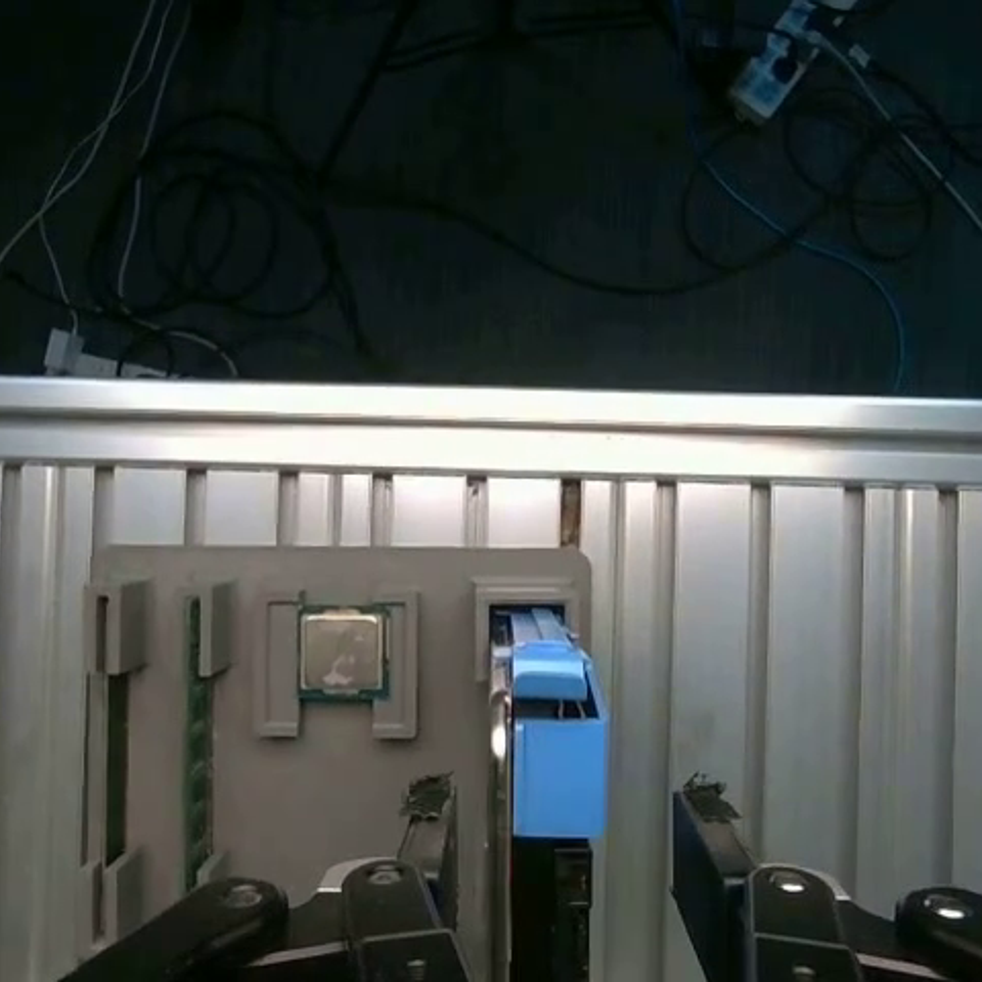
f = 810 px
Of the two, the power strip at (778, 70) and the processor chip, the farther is the power strip.
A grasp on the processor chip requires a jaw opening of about 3.4 cm.
